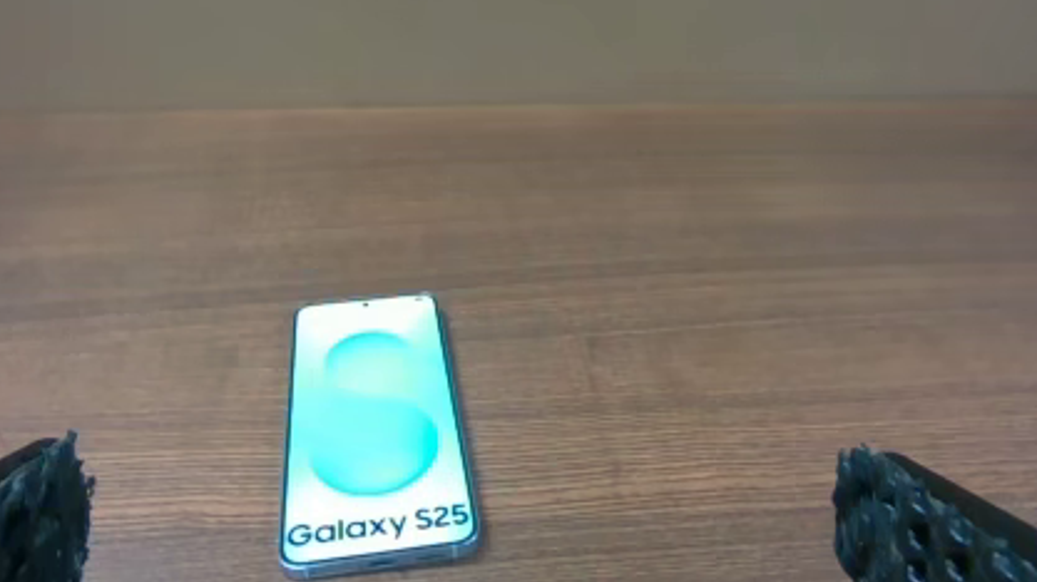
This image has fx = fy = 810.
object width the phone:
6.9 centimeters
